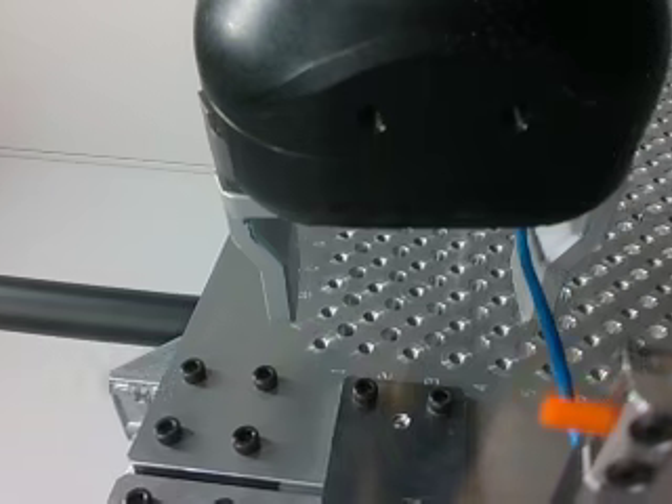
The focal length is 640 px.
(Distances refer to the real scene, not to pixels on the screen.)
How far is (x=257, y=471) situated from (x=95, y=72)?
4.644 ft

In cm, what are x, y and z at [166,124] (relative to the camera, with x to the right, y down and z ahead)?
(-39.9, -30.0, 153.5)

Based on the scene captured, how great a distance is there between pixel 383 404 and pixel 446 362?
3.9cm

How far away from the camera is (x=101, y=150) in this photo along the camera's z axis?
1603 millimetres

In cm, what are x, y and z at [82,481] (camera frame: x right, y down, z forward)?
(-39.3, 35.8, 100.4)

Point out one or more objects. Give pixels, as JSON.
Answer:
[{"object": "orange clip", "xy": [589, 414]}, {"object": "cable", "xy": [542, 316]}]

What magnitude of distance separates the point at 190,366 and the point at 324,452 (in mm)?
70

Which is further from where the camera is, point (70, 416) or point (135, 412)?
point (70, 416)

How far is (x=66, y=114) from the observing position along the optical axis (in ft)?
5.066

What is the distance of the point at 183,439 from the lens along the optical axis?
0.802 ft

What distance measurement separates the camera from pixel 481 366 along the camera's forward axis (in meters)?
0.273

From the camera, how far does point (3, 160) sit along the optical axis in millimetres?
1632

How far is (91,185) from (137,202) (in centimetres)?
13.7

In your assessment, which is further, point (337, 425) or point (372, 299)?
point (372, 299)

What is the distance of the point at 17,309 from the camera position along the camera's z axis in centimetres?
34.5

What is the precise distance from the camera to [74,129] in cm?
157.1

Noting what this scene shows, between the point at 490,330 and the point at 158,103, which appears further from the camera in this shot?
the point at 158,103

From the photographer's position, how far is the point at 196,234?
1.426 meters
